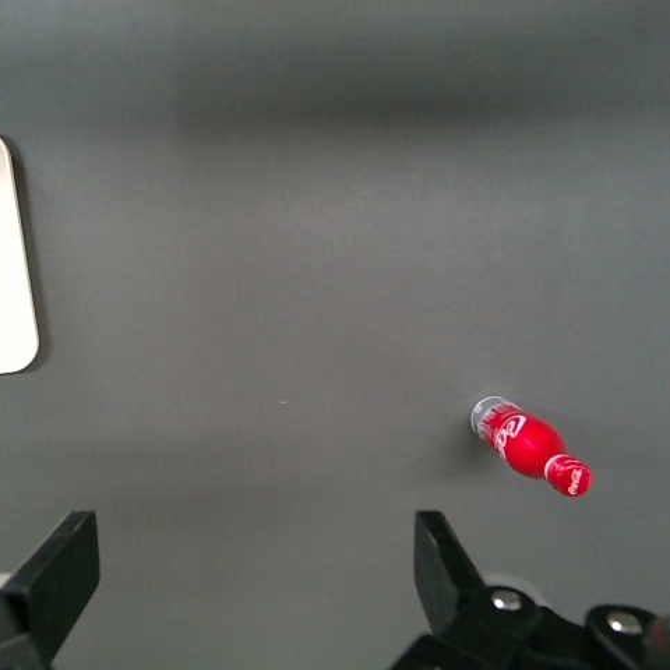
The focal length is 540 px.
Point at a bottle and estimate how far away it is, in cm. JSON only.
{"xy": [524, 440], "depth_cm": 47.1}
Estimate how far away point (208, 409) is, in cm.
60.2
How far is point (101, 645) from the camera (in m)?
0.631
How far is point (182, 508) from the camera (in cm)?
61.3
